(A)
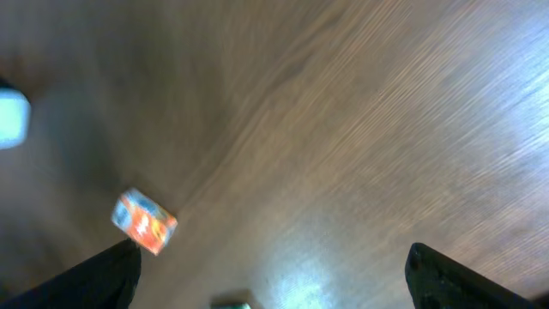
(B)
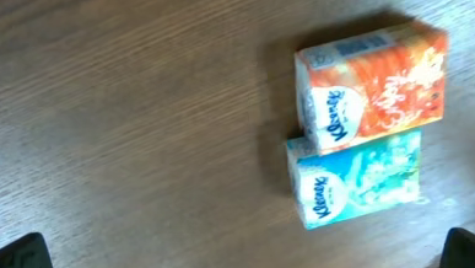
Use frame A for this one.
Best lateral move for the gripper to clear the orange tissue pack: right.
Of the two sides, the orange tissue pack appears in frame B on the right.
